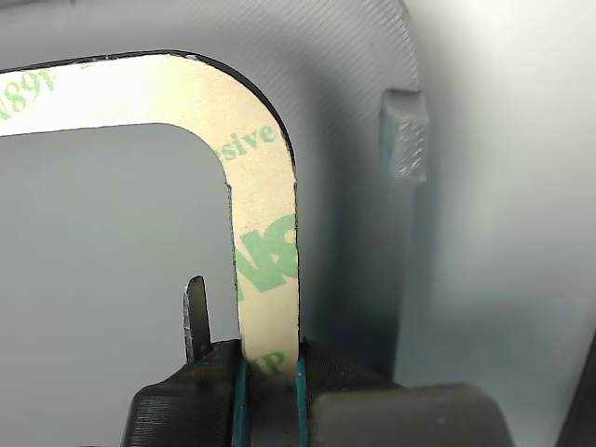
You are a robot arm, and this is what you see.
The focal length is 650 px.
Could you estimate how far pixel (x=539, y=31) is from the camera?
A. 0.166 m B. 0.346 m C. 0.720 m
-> A
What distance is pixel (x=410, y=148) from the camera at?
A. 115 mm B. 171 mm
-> A
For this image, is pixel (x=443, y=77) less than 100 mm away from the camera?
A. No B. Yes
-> A
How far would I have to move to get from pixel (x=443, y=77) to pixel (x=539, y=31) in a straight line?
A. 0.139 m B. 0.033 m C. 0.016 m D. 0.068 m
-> B
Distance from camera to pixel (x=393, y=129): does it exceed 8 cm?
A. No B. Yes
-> B
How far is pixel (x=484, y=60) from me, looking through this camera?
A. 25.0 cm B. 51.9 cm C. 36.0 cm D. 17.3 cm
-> D
